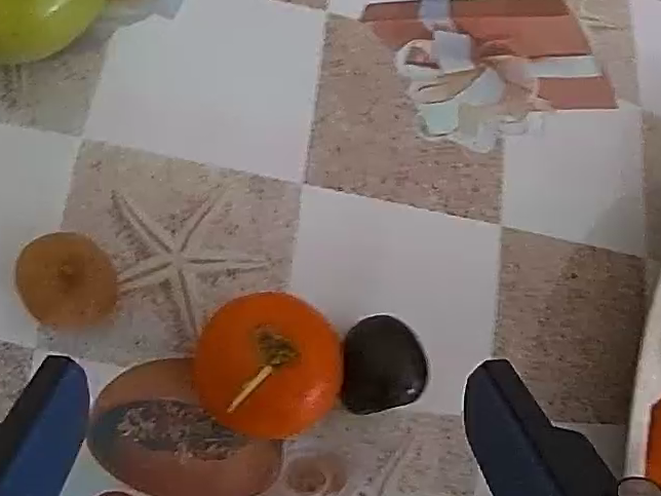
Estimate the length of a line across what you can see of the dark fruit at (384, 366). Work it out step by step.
Actual size ≈ 2.6 cm
Opposite edges: (384, 314), (384, 412)
Size in the image = 412 − 314 = 98 px
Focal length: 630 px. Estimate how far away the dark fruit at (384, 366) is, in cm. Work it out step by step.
Distance = focal length × actual size / size in the image = 630 × 2.6 / 98 = 16.7 cm
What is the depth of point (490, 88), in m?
0.207
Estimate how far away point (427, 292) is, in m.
0.183
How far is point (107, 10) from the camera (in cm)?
19.0
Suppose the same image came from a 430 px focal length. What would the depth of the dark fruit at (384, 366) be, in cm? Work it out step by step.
Distance = focal length × actual size / size in the image = 430 × 2.6 / 98 = 11.4 cm
